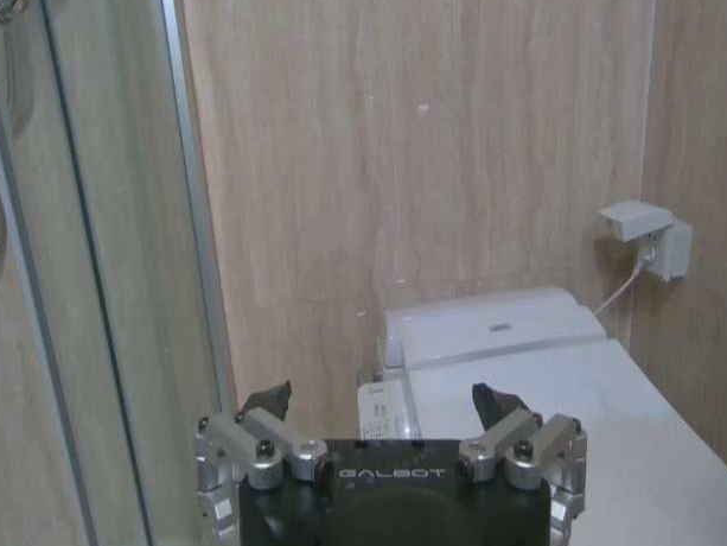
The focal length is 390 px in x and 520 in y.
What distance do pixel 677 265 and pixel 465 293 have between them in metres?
0.477

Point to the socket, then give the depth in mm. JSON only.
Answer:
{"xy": [650, 240], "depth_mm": 890}

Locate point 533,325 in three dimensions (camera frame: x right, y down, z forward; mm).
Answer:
(320, 75, 727)

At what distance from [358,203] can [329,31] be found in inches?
11.54

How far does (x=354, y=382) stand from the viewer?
100.9cm

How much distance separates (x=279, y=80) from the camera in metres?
0.868

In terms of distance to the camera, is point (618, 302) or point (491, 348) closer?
point (491, 348)

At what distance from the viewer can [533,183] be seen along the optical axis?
95.9 cm

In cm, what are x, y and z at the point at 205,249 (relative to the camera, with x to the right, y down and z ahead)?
(-36.4, -4.0, 88.9)

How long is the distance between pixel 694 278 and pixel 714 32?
0.381m

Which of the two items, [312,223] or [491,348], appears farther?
[312,223]

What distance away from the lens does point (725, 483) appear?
17.80 inches

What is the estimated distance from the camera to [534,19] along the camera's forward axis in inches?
34.71

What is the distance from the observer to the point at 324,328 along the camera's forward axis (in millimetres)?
981

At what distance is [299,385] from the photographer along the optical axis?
0.999m

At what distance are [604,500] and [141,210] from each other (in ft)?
2.737

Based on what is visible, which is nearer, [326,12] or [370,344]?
[326,12]

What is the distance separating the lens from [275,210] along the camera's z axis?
92.3 cm
